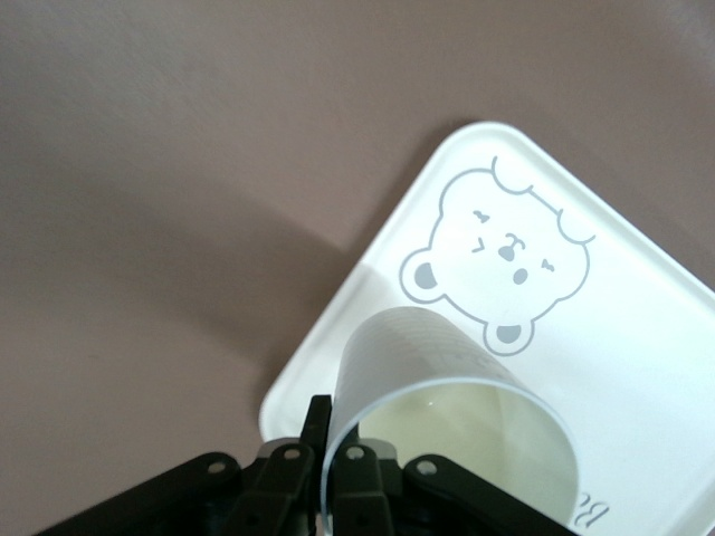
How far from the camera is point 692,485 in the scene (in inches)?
11.66

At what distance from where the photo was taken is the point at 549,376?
26.5 cm

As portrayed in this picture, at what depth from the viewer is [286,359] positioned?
0.246 meters

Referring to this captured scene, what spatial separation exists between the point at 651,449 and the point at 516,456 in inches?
7.44

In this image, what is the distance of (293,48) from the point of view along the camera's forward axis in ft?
0.698

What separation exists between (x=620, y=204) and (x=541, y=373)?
11.0 cm

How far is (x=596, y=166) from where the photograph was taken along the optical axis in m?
0.243

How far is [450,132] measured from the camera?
0.755 feet

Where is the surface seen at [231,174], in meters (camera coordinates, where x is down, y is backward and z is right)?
(-0.050, -0.222, -0.066)

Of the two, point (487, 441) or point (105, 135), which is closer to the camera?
point (487, 441)

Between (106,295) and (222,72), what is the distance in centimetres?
13.0

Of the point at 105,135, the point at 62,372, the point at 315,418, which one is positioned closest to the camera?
the point at 315,418

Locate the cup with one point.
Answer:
(447, 391)

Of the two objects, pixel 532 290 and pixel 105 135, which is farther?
pixel 532 290

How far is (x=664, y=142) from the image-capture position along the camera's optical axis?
245mm

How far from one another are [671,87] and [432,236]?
0.157m

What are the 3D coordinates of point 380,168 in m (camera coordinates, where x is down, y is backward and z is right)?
(-0.056, -0.230, 0.010)

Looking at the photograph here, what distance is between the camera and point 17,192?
8.36 inches

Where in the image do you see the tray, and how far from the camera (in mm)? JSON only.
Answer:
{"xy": [637, 302], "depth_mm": 260}
